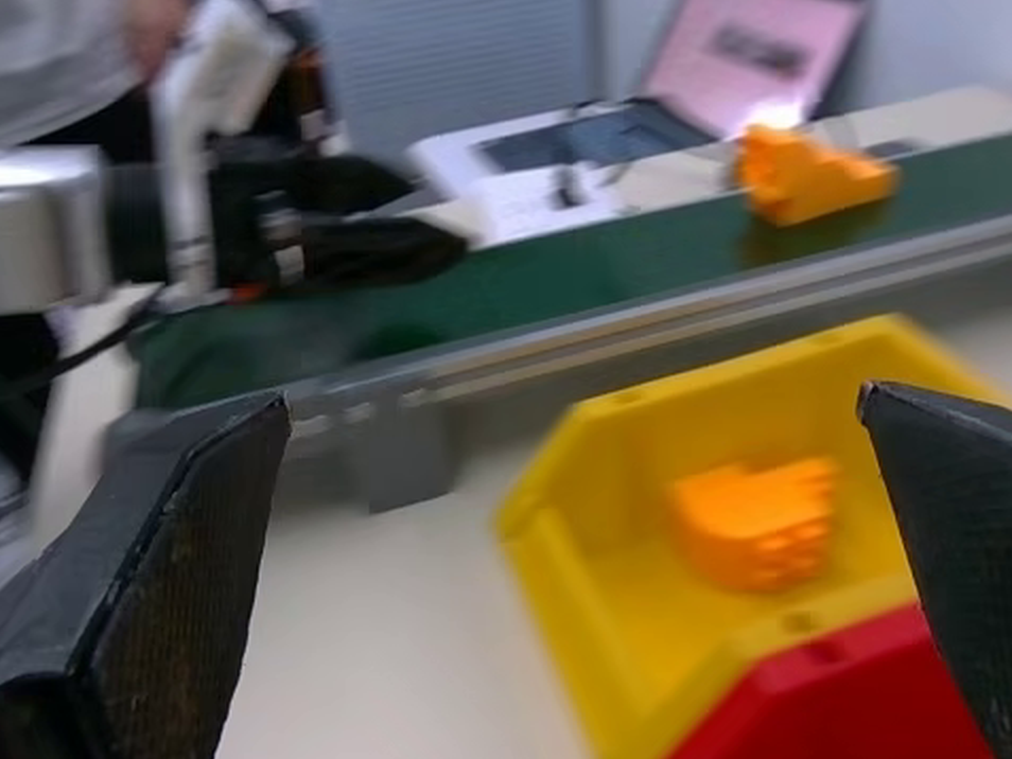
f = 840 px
Judging by the image, how wide do you think the orange-yellow block seen at (x=794, y=179) is? Use a full sentence. To grasp the orange-yellow block seen at (x=794, y=179), the gripper must open about 39 millimeters.
If you measured the orange-yellow block seen at (x=794, y=179) with a tape, what would you get along its longest side? Use a full sentence. In the real world, the longest dimension of the orange-yellow block seen at (x=794, y=179) is about 67 millimeters.
What is the distance between the camera and the orange-yellow block seen at (x=794, y=179)? Use a full sentence. Seen from the camera, the orange-yellow block seen at (x=794, y=179) lies at a depth of 409 millimeters.
